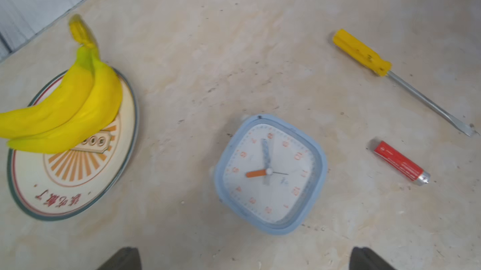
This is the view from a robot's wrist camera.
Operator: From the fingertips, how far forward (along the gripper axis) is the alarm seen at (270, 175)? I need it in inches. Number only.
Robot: 4.1
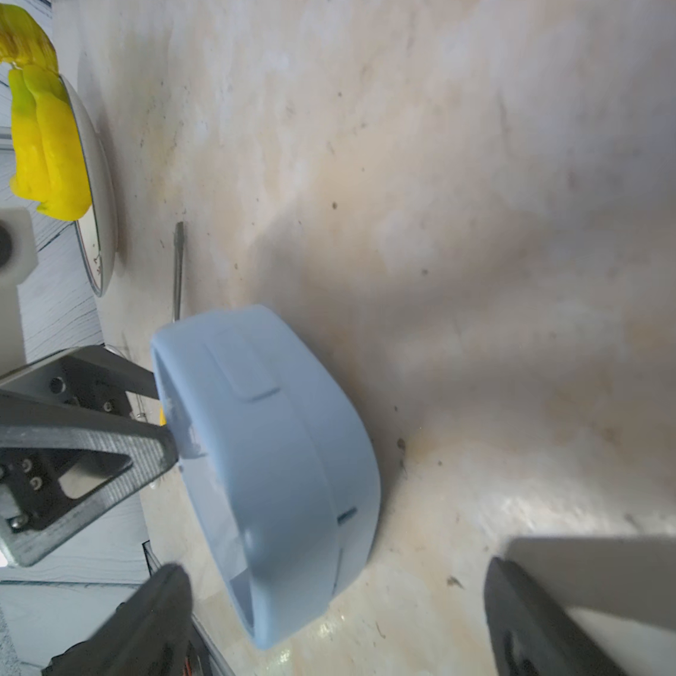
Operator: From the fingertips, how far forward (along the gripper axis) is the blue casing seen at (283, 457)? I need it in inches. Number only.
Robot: 0.6
